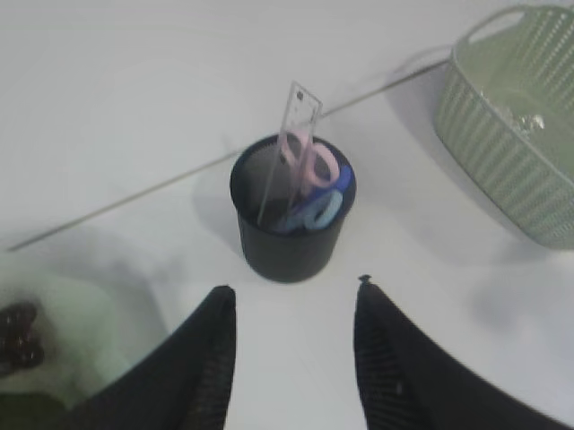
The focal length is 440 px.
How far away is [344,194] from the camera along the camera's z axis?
27.9cm

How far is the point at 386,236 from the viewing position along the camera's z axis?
38.1cm

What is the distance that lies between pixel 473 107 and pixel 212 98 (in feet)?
0.806

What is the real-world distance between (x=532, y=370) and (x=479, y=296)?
63mm

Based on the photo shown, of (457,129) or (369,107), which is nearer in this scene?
(457,129)

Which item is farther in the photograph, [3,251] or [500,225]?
[500,225]

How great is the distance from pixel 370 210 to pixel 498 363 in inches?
6.04

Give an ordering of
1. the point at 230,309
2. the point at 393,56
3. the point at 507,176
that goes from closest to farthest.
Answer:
the point at 230,309 → the point at 507,176 → the point at 393,56

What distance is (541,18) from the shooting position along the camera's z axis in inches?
16.03

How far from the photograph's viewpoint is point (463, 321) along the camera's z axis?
35.0cm

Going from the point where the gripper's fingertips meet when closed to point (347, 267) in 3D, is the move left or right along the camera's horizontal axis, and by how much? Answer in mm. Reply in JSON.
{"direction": "right", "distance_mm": 48}

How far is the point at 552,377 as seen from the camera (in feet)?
1.092

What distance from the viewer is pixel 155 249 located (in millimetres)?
368

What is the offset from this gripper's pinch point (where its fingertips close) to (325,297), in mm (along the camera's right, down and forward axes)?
(28, 47, 234)

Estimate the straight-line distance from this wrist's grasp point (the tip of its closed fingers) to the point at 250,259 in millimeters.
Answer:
227

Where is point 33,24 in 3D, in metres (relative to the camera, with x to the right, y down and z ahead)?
(-0.278, -0.193, 0.488)

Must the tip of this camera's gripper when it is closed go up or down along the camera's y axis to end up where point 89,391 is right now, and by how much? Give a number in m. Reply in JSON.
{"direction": "down", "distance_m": 0.096}

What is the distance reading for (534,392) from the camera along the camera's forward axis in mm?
327

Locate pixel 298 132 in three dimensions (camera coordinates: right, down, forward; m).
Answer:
(0.007, -0.042, 0.274)

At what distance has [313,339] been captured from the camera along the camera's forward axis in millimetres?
339

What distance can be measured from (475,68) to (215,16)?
0.941 ft

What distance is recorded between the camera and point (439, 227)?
388 mm

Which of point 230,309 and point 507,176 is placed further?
point 507,176

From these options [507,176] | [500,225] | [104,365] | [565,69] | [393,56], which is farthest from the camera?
[393,56]

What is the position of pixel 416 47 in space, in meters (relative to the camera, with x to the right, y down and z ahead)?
(0.145, -0.172, 0.497)

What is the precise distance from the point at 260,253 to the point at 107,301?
109 millimetres

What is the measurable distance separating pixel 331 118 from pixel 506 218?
0.185 m
